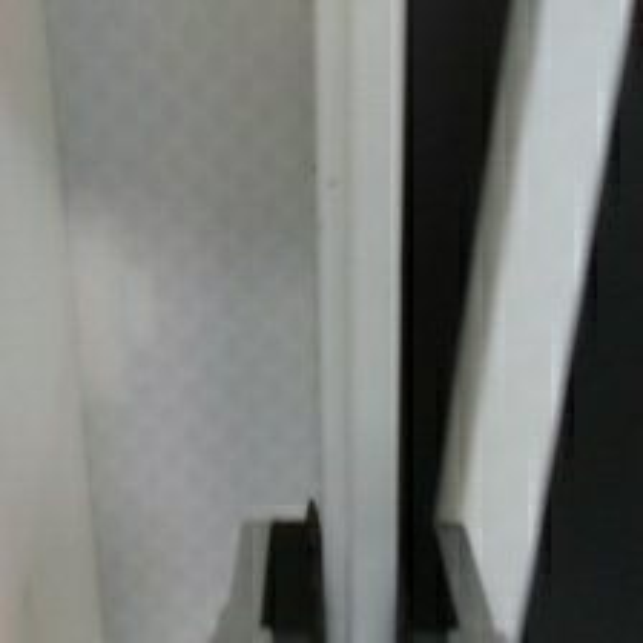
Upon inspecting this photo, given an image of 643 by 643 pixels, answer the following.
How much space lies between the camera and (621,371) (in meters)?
0.147

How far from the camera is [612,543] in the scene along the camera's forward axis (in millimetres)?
154

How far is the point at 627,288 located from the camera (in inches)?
5.68

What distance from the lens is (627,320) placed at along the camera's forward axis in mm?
146

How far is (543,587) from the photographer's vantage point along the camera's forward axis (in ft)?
0.511

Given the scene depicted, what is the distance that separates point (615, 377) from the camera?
0.484 feet

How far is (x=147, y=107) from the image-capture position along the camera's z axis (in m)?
0.132
